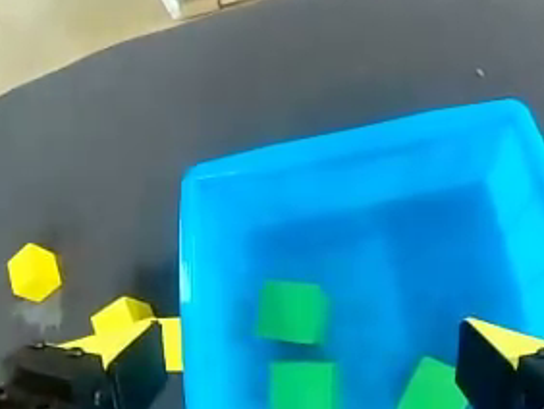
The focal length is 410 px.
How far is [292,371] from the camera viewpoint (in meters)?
0.179

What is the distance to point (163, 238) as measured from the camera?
27.4 cm

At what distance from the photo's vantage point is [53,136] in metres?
0.361

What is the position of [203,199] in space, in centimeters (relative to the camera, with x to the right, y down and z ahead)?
(-3.3, -0.2, 19.6)

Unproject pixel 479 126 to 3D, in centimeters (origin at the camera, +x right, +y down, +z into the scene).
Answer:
(9.4, -3.6, 16.7)

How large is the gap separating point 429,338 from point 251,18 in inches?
11.54

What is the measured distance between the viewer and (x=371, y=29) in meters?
0.291

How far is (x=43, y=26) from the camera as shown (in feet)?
6.554

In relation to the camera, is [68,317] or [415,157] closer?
[415,157]

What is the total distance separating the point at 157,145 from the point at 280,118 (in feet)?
0.330

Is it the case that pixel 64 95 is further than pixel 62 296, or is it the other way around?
pixel 64 95

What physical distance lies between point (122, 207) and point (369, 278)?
18.9 cm

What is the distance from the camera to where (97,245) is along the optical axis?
11.43 inches

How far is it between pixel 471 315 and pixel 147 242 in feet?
0.695

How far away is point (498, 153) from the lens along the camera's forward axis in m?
0.186

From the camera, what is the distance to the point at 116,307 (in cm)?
22.9
